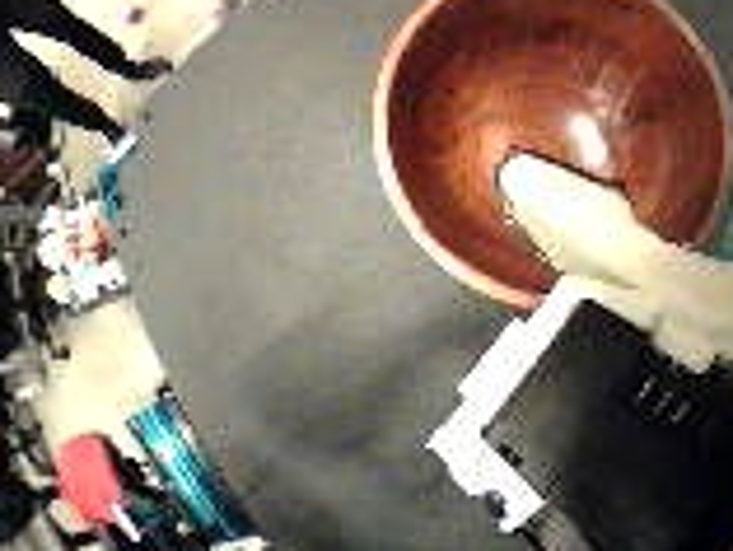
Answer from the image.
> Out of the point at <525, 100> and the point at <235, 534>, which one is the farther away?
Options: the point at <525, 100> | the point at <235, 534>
the point at <235, 534>
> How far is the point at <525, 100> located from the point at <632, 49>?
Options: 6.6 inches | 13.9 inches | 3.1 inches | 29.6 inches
3.1 inches
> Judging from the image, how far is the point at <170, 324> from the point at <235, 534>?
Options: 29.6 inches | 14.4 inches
14.4 inches
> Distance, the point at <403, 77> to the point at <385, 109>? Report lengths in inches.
1.0 inches
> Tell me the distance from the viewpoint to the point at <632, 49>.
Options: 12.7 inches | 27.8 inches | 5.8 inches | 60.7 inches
5.8 inches
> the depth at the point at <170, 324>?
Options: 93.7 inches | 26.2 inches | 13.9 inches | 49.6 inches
13.9 inches
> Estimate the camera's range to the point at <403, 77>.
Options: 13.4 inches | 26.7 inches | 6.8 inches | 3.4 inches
6.8 inches
